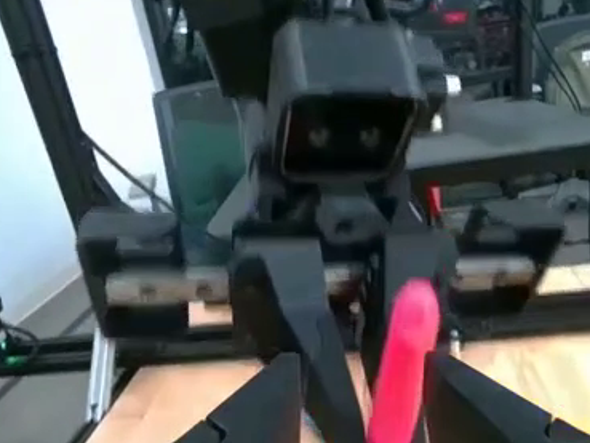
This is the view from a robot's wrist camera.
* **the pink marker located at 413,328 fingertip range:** 1.7 cm
